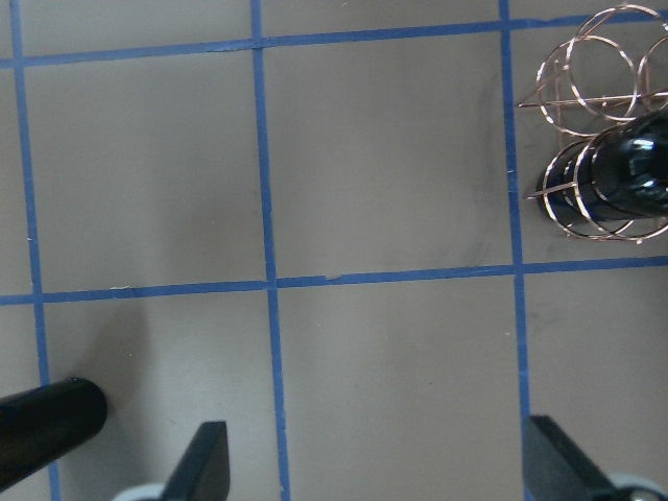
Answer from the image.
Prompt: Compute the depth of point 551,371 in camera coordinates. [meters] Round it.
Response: 0.48

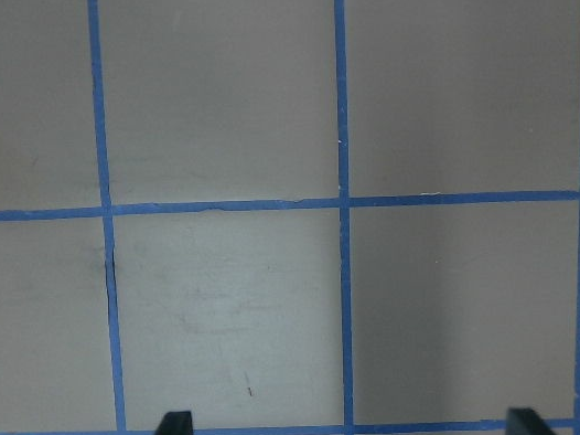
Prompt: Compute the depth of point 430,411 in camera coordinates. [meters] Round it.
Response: 0.52

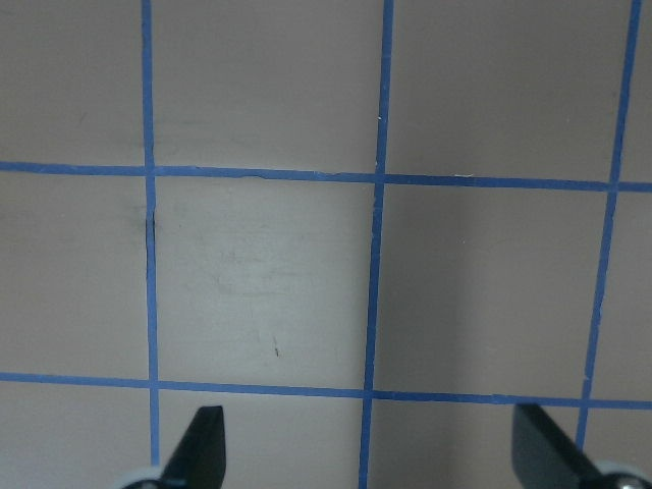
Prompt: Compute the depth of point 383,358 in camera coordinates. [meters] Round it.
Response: 0.52

